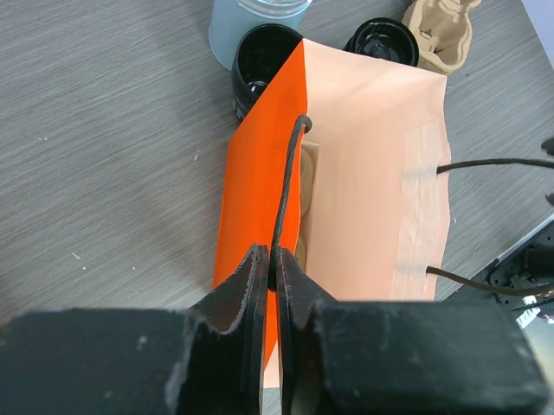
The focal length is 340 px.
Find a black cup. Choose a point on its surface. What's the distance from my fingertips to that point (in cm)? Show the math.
Where the fingertips would meet: pixel (270, 251), depth ≈ 14.9 cm
Black cup: pixel (382, 38), depth ≈ 44.5 cm
Ahead = object depth − fingertip depth = 44.5 − 14.9 = 29.6 cm
Right of the fingertips ≈ 14.1 cm
Down from the fingertips ≈ -24.4 cm
Straight-line distance = √(ahead² + right² + down²) = √(29.6² + 14.1² + (-24.4)²) = 40.9 cm
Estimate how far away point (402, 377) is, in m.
0.030
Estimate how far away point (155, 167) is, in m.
0.435
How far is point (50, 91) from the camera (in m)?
0.409
